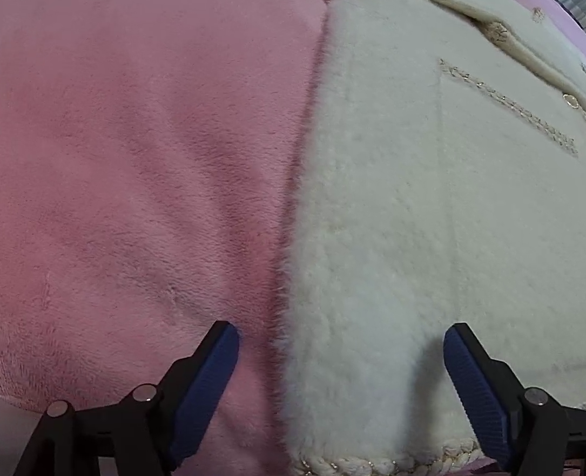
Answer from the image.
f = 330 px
Is it more than 200 mm from the camera to pixel (288, 287)?

no

What's the distance from my viewpoint to pixel (231, 294)? Roughly is fine.

Around 106 mm.

For pixel (254, 351) and pixel (272, 13), whose distance to the camera is larger?

Looks like pixel (272, 13).

Please report the distance between the lens and pixel (357, 30). Roughly is fine.

The camera is 165 mm from pixel (357, 30).

distance from camera to pixel (155, 36)? Roughly is fine.

The camera is 143 mm from pixel (155, 36).

Where along the depth axis is pixel (211, 409), counting from the camera? Roughly is fine.

Approximately 82 mm.

Length of the straight line joining pixel (155, 36) and pixel (211, 409)? Roughly is fine.

That's roughly 174 mm.

